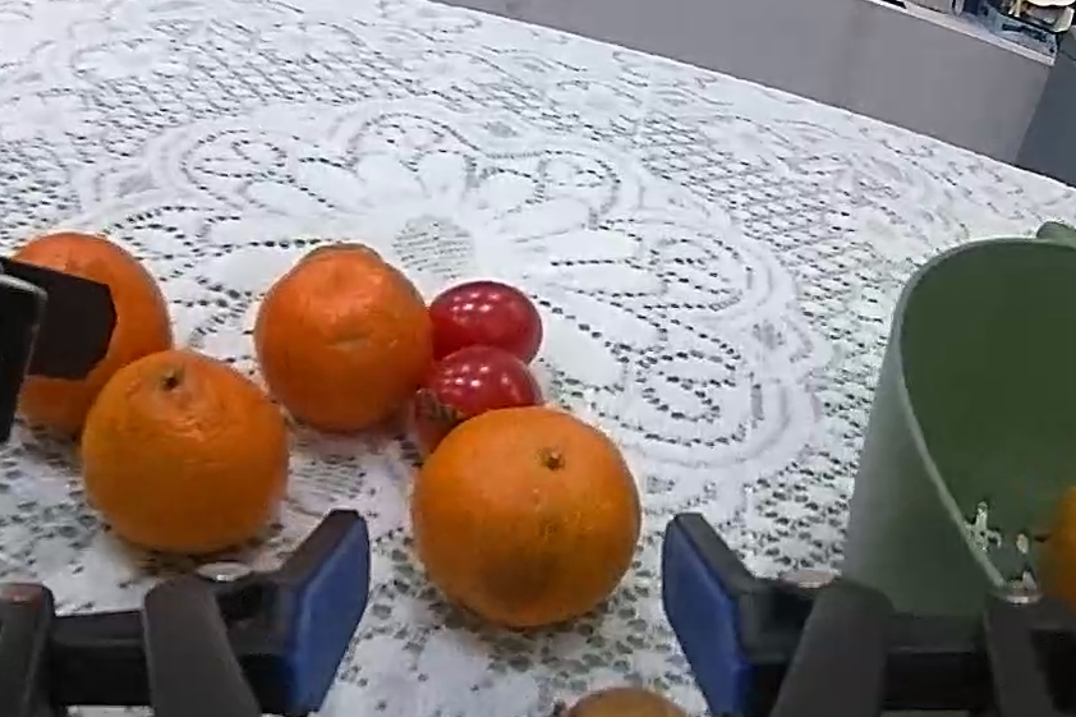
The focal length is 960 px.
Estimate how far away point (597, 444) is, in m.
0.20
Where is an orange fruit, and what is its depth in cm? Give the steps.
Pixel: (522, 504)
Opposite edges: (413, 527), (639, 507)
Size in the image = √((639 − 413)² + (527 − 507)²) = 227 px
Actual size ≈ 4.5 cm
Depth = focal length × actual size ÷ size in the image = 960 × 4.5 ÷ 227 = 19.0 cm
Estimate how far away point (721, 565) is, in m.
0.11
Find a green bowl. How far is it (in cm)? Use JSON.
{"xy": [1040, 364], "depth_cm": 22.6}
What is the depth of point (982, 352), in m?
0.22
